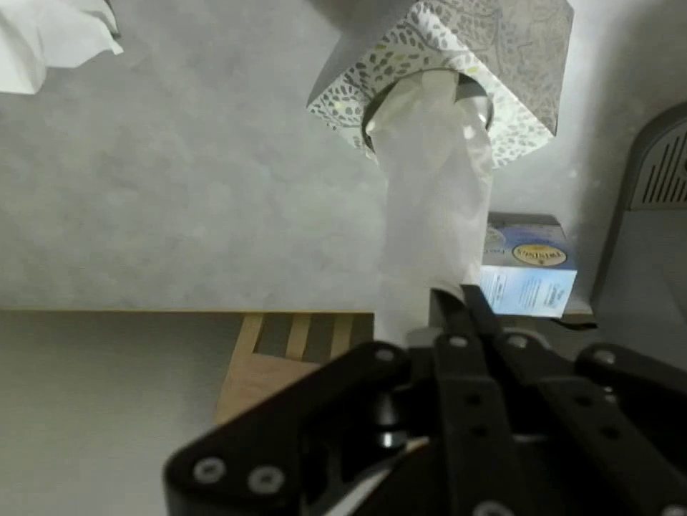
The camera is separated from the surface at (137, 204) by 0.65 m.
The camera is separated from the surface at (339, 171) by 0.58 m.
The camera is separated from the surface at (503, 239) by 0.55 m.
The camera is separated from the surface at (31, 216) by 0.69 m.
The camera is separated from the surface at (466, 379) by 0.10 m.
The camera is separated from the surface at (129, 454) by 0.73 m.
